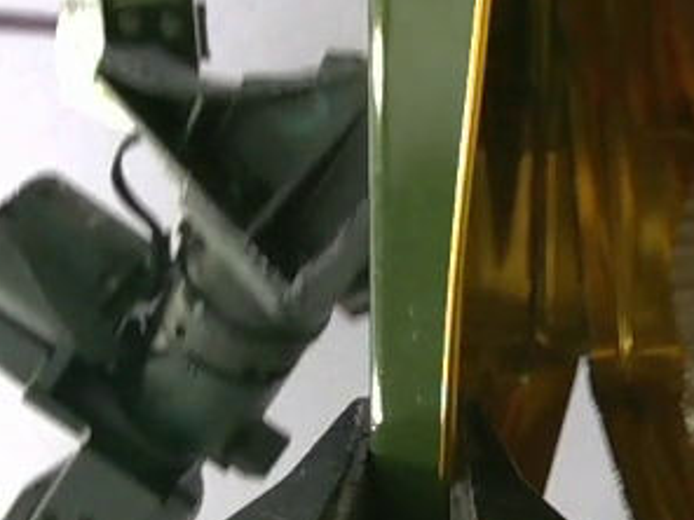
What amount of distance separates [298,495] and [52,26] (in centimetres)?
47.9

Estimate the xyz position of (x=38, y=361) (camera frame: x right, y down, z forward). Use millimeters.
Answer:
(-114, 38, 356)

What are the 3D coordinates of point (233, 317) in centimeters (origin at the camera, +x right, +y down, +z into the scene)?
(-3.9, 2.0, 32.6)

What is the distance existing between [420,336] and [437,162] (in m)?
0.021

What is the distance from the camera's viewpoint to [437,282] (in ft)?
0.360

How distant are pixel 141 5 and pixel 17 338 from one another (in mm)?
130

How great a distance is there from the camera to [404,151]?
108 millimetres

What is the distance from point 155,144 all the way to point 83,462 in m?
0.138

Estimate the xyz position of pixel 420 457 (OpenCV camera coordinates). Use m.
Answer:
(0.009, 0.025, 0.114)

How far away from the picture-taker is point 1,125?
0.552 metres

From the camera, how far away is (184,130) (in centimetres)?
27.3

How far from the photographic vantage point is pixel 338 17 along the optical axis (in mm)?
512

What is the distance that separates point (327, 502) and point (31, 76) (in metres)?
0.492

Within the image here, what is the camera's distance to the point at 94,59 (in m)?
0.324

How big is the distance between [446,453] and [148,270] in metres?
0.265

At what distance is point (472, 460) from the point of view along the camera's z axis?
11.1 centimetres

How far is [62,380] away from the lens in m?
0.358

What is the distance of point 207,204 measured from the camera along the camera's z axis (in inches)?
10.53
